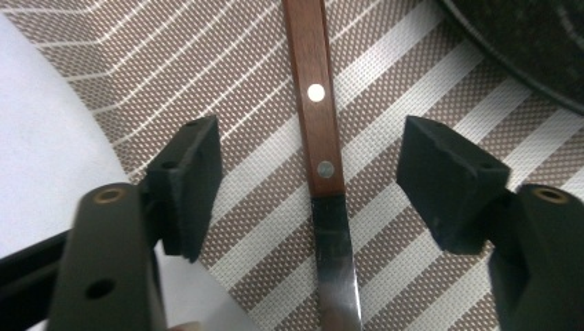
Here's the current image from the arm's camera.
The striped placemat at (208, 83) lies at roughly 118 mm from the camera.
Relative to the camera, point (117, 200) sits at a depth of 69 mm.
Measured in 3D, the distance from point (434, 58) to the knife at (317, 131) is 56 mm.
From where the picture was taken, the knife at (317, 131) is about 108 mm away.
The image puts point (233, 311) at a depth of 115 mm.
